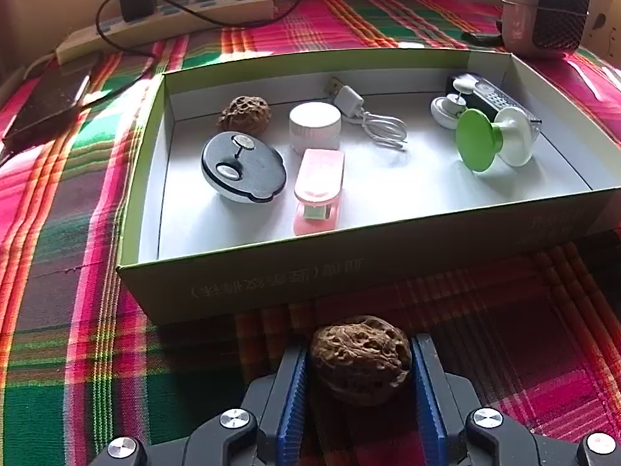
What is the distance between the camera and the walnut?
~4.0 in
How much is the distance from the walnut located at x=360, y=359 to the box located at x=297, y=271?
~1.5 in
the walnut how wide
~1.1 in
